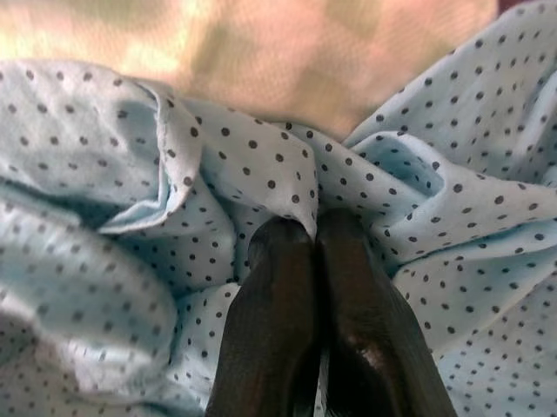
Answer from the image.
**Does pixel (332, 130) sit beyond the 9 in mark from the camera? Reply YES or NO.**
NO

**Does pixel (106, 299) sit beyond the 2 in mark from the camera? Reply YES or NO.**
YES

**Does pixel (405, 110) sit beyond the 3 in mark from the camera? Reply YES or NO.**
YES

